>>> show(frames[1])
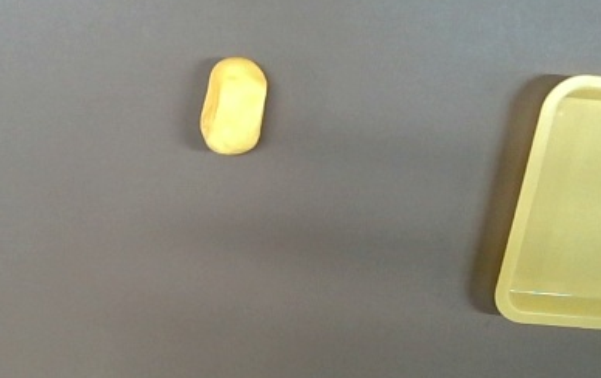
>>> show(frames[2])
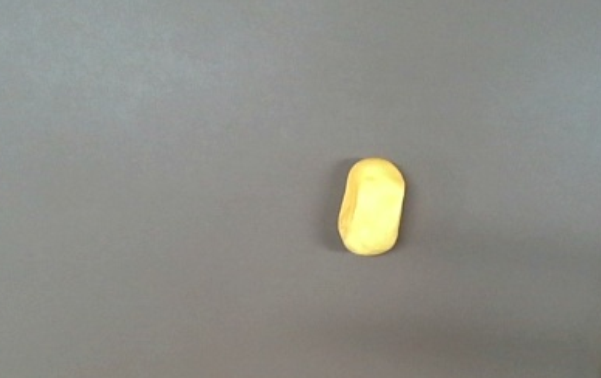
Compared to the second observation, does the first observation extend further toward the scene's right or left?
right

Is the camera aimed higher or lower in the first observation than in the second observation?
lower

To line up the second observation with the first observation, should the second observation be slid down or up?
up

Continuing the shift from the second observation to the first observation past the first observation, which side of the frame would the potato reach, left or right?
left

